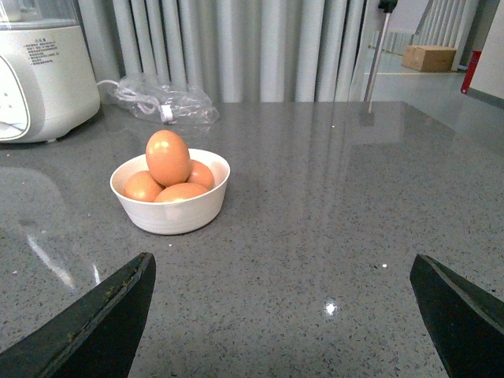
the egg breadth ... 4.2 cm
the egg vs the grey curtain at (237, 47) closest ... the egg
